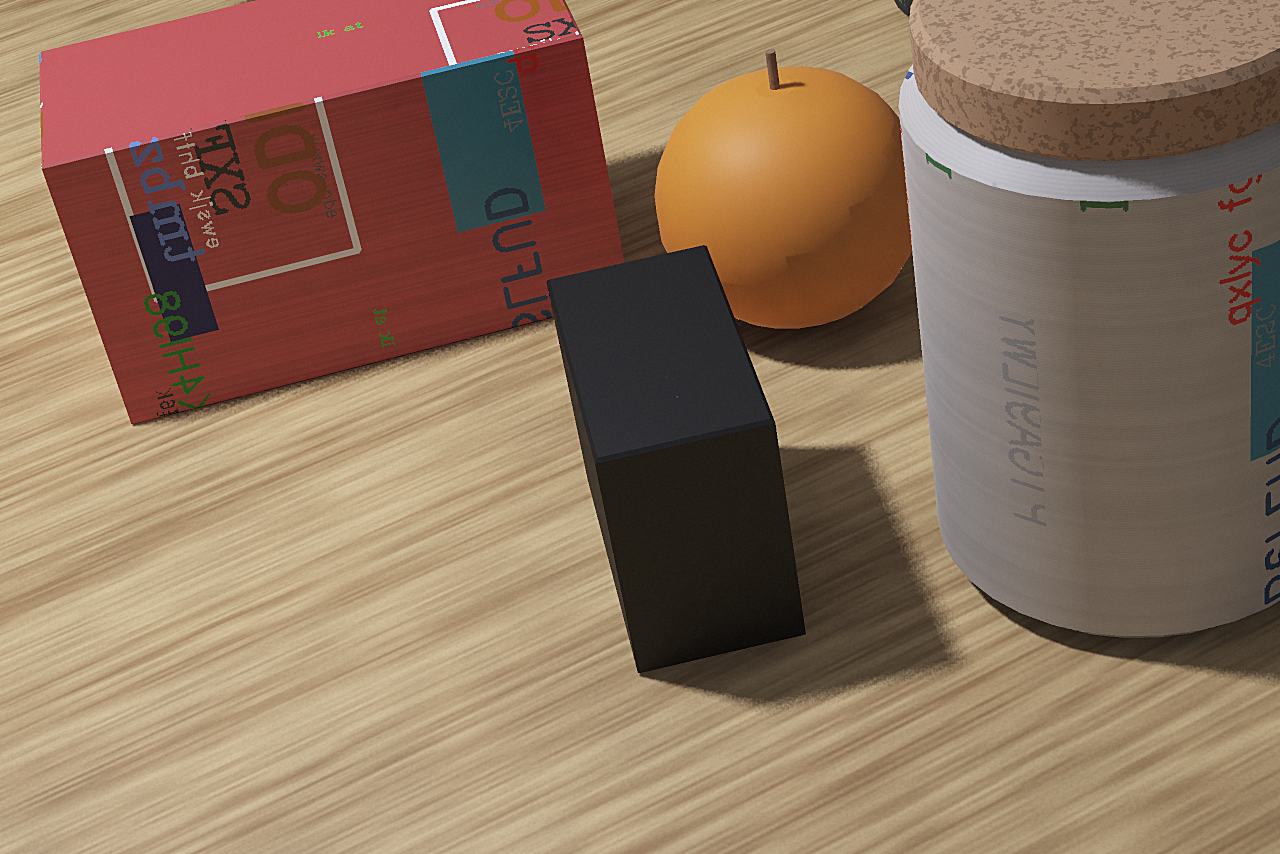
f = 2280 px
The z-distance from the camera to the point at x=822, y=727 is 0.47 meters.
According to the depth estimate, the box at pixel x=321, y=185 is 0.58 meters from the camera.
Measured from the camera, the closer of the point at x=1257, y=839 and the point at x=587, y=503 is the point at x=1257, y=839.
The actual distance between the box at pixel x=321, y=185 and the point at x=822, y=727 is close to 0.20 meters.
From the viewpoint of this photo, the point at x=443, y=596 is 0.53 meters away.
